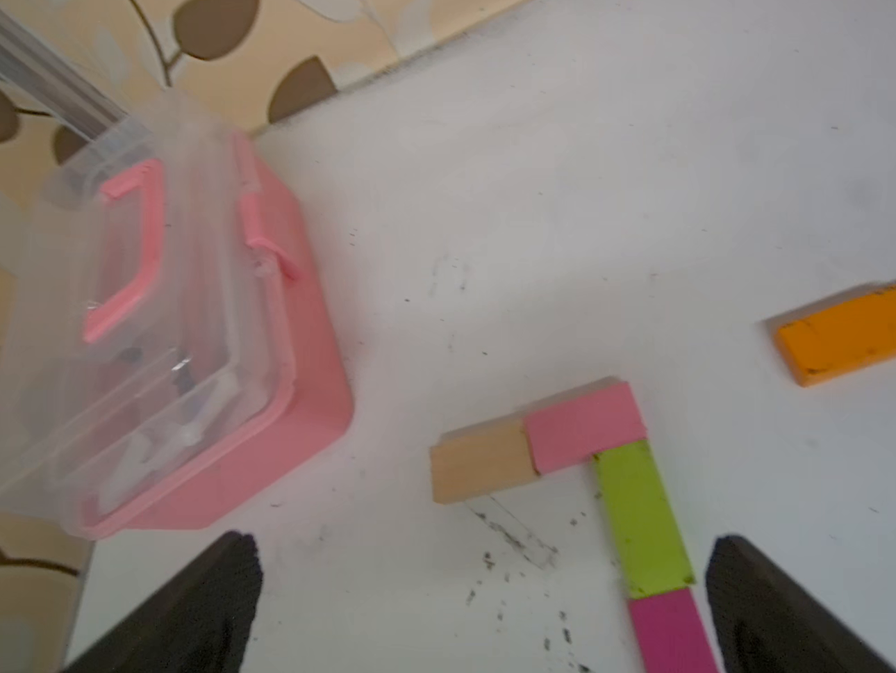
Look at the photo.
How broad is the lime block? Report lengths in millimetres. Reply in plain English. I'd say 30 mm.
Camera-to-lime block range? Report lengths in millimetres. Reply in plain English. It's 216 mm away.
